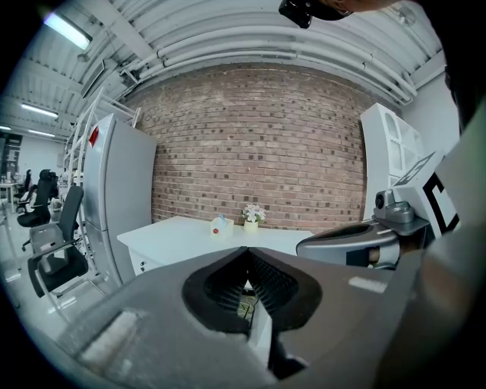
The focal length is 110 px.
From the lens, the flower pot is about 78.0cm away.
